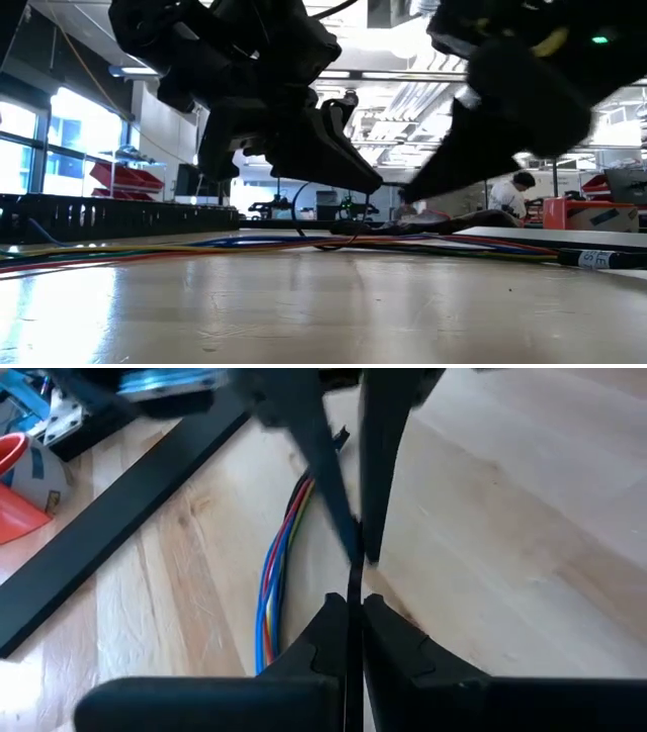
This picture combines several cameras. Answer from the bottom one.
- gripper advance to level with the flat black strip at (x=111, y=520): 6.2 inches
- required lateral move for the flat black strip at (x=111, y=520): left
